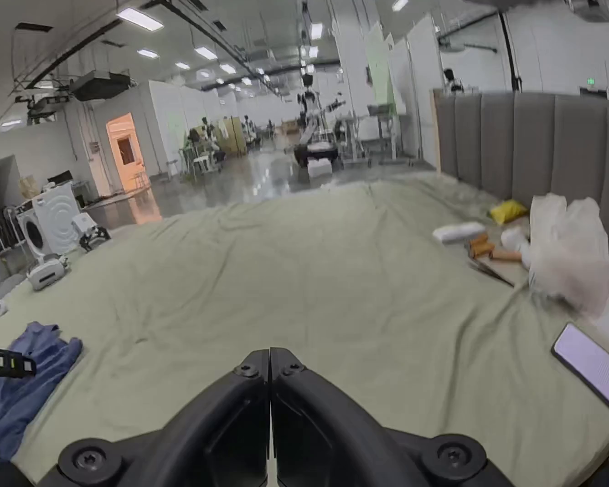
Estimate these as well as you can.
- Is pixel (x=147, y=116) further away from the camera than pixel (x=337, y=20)? Write 1 for yes and 0 for no.
- 1
- In this image, which is closer: pixel (x=378, y=280) or pixel (x=213, y=68)?
- pixel (x=378, y=280)
- Estimate the extra distance from the camera to pixel (x=405, y=290) compared with pixel (x=318, y=399).
- 0.37 m
- For this image, determine the depth of pixel (x=405, y=115).
- 3.44 m
